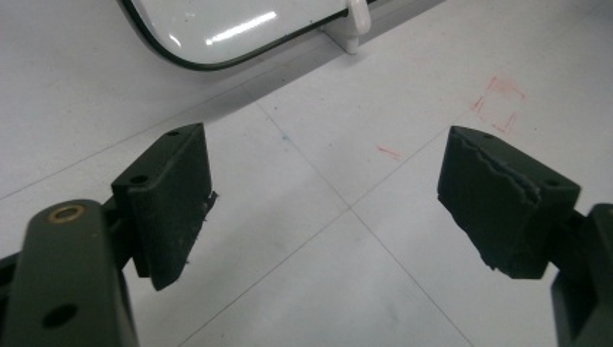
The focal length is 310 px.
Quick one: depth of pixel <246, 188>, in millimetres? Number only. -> 149
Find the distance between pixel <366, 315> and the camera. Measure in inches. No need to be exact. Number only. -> 5
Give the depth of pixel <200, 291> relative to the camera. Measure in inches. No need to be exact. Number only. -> 5
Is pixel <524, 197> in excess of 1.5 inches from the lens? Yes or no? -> Yes
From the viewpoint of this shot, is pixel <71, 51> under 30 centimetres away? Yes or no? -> Yes
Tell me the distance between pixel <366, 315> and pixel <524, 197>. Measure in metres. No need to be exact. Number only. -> 0.08
